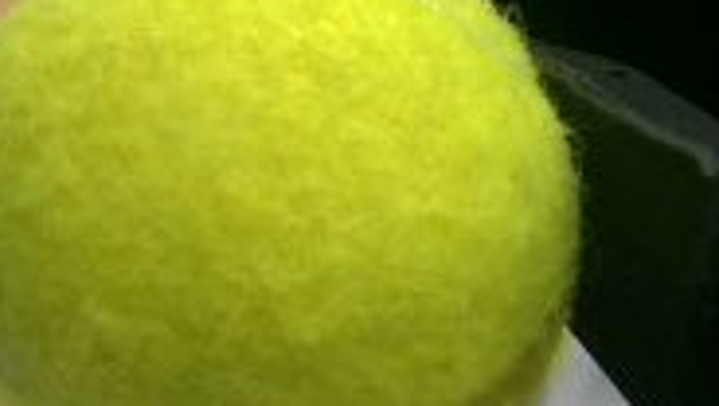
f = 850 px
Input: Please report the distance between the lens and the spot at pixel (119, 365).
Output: 7.8 cm
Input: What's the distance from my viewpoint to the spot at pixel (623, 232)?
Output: 9.9 cm
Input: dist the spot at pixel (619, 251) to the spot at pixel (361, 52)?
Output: 3.9 cm
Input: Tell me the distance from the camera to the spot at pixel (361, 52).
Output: 7.9 cm
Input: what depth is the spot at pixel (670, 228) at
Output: 9.2 cm
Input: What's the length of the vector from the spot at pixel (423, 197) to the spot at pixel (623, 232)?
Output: 2.9 cm
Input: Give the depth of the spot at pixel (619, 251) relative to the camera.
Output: 10.0 cm
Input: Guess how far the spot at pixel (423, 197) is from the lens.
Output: 8.0 cm
